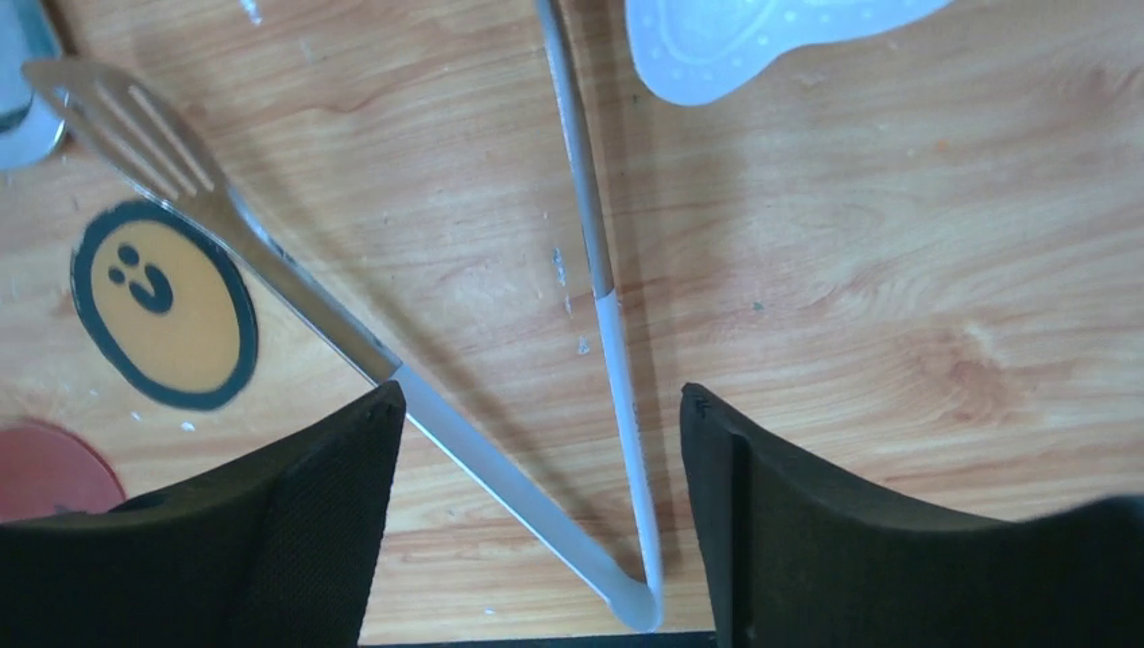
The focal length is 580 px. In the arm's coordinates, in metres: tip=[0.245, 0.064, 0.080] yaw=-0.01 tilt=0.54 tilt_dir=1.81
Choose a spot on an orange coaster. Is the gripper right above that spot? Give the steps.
Orange coaster: pixel (57, 478)
Spot straight below the gripper: (579, 309)
Error right in the picture ≈ -0.262 m
Error up in the picture ≈ -0.104 m
Picture right, in the arm's axes = (cos(yaw), sin(yaw)) = (cos(-0.01), sin(-0.01)) = (1.000, -0.010)
Picture up, in the arm's axes = (-sin(yaw), cos(yaw)) = (0.010, 1.000)
Move = error right × picture right + error up × picture up = -0.262 × (1.000, -0.010) + (-0.104) × (0.010, 1.000) = (-0.263, -0.101) m
New position = tip + move = (0.245, 0.064) + (-0.263, -0.101) = (-0.018, -0.037) m
Length of the move = √((-0.263)² + (-0.101)²) = 0.282 m
Lined up (within 0.02 m)? 0.282 ≥ 0.02, so no
